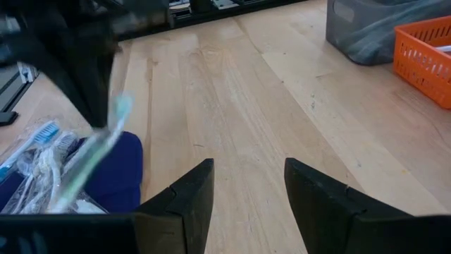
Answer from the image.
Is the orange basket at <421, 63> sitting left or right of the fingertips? From what I can see, right.
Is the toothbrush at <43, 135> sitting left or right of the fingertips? From what I can see, left.
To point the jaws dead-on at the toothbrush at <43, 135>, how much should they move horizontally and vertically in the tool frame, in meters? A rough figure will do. Shift 0.22 m left and 0.04 m down.
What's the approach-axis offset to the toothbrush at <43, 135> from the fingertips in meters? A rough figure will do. Estimated 0.14 m.
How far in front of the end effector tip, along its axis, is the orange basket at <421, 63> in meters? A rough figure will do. 0.17 m or so.
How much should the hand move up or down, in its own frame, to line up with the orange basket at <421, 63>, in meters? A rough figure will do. Move 0.03 m up.
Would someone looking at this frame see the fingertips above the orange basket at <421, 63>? No.
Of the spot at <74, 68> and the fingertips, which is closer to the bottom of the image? The fingertips are nearer the bottom of the image than the spot at <74, 68>.
